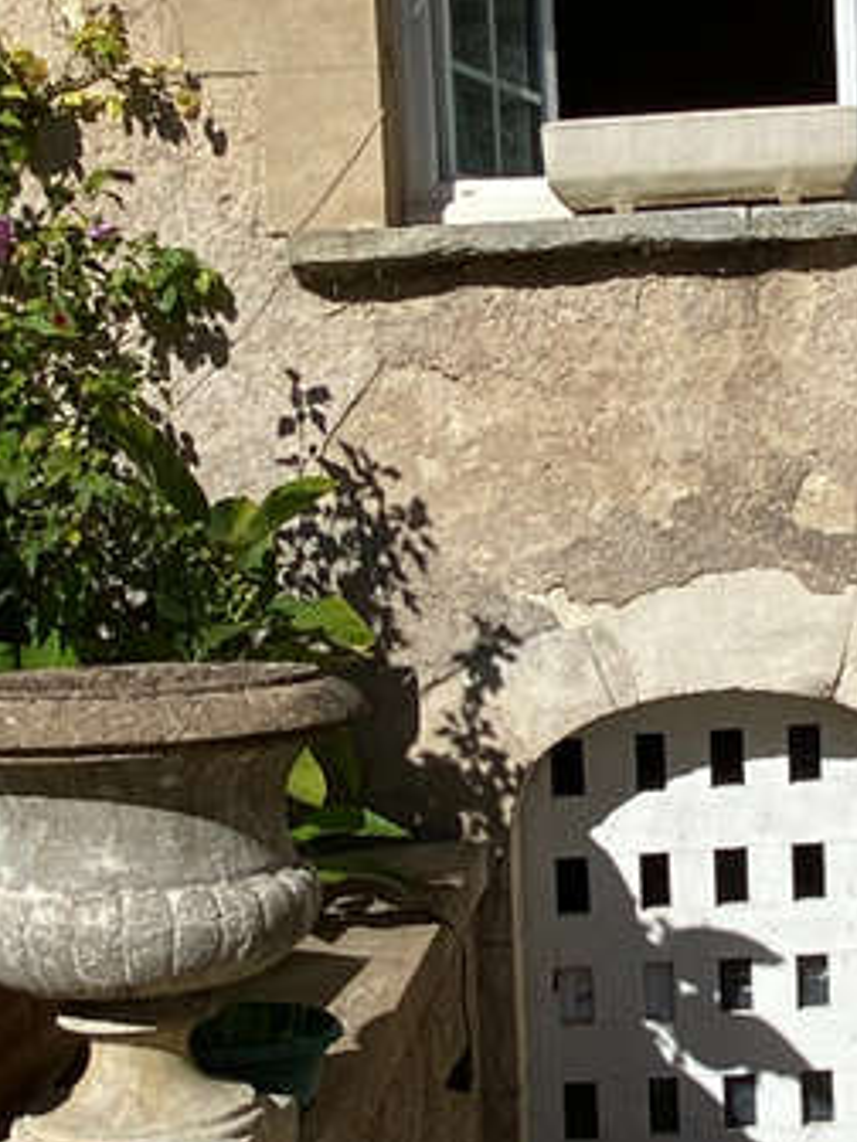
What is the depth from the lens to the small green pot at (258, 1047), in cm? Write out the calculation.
Edges: (194, 1040), (340, 1039)
Real size across the line of sight ~ 23.3 cm
Size in the image = sqrt((340 - 194)**2 + (1040 - 1039)**2) = 146 px
Focal length ~ 2080 px
Distance from the camera = focal length * real size / size in the image = 2080 * 23.3 / 146 = 331.9 cm
